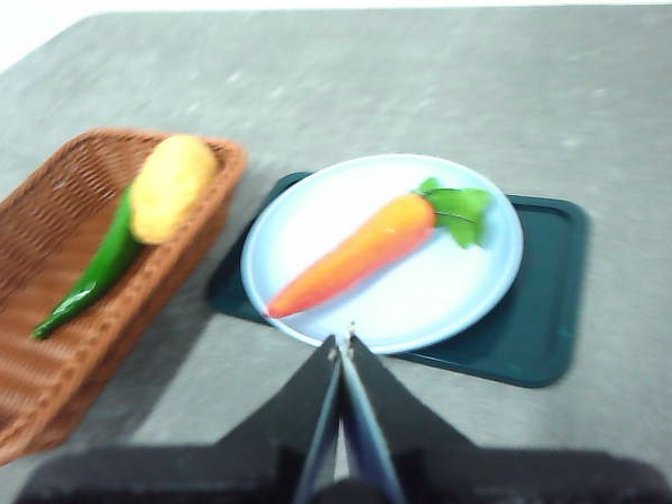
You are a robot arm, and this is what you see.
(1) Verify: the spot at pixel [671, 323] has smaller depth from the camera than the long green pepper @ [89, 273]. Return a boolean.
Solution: true
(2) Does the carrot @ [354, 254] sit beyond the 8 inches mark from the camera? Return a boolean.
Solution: true
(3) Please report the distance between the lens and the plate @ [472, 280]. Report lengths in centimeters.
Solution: 35.4
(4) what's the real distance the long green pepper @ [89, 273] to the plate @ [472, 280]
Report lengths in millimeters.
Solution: 296
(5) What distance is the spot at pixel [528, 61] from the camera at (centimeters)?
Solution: 54.6
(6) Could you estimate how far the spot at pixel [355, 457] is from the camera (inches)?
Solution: 4.1
